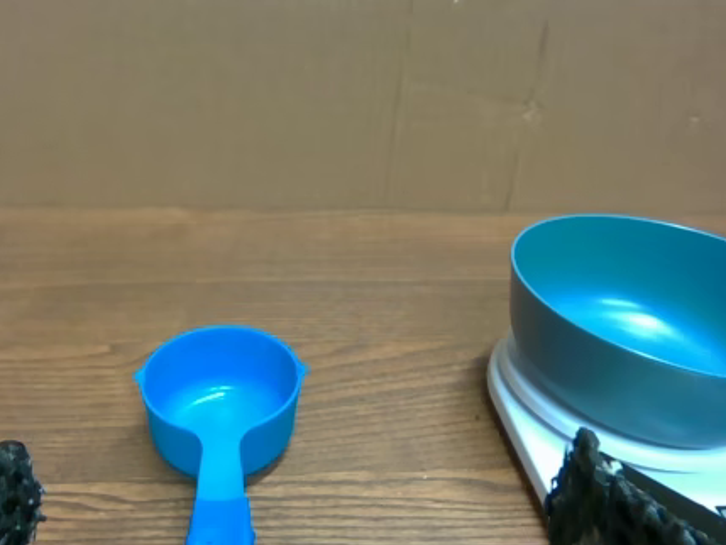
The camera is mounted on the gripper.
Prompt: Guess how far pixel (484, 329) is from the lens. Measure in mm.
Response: Approx. 444 mm

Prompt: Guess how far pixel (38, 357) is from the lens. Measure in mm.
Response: Approx. 356 mm

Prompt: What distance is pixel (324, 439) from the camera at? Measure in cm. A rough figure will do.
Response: Approx. 32 cm

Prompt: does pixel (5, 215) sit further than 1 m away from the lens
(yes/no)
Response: No

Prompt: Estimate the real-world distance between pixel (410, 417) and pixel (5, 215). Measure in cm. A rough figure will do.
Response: Approx. 47 cm

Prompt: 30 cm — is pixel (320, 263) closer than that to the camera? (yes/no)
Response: No

